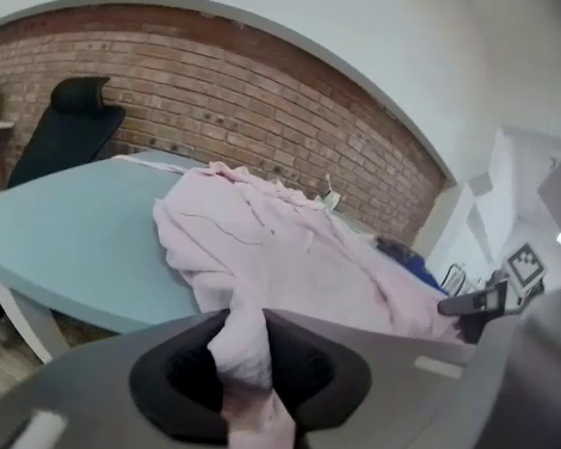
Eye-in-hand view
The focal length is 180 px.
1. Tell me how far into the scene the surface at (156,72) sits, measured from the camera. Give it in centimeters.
Estimated at 51.6 centimeters.
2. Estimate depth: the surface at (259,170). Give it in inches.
34.0 inches, roughly.
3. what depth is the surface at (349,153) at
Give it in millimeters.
Maybe 984 millimeters.
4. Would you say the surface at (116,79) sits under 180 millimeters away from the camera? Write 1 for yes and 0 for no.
0
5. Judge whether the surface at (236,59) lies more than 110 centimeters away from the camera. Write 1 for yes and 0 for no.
0
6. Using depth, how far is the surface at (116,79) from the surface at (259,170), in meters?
The distance is about 0.817 meters.
